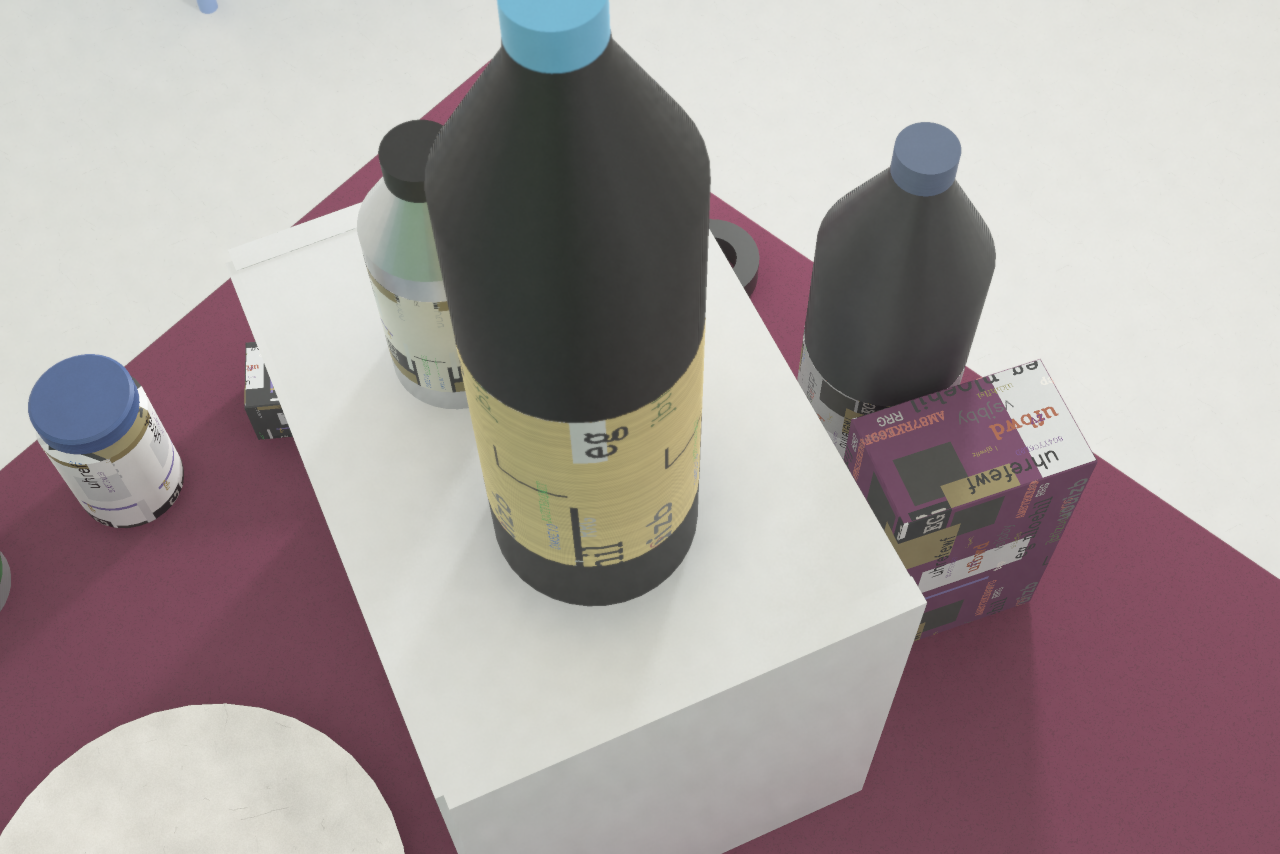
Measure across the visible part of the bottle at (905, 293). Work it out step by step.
True size ≈ 8.4 cm
Endpoints: (811, 280), (983, 304)
Size in pixels = √((983 − 811)² + (304 − 280)²) = 174 px
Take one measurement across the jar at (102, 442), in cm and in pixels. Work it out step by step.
True size ≈ 6.2 cm
Endpoints: (56, 468), (155, 414)
Size in pixels = √((155 − 56)² + (468 − 414)²) = 113 px
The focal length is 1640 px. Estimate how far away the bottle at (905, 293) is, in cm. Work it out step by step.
Distance from the camera = focal length × true size / size in pixels = 1640 × 8.4 / 174 = 79.2 cm
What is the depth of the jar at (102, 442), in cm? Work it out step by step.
Distance from the camera = focal length × true size / size in pixels = 1640 × 6.2 / 113 = 90.0 cm
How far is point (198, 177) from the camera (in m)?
2.302
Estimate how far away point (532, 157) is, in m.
0.461
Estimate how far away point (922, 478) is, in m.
0.809
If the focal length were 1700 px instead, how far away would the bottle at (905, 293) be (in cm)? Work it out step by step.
Distance from the camera = focal length × true size / size in pixels = 1700 × 8.4 / 174 = 82.1 cm
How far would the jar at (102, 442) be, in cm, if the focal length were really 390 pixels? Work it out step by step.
Distance from the camera = focal length × true size / size in pixels = 390 × 6.2 / 113 = 21.4 cm
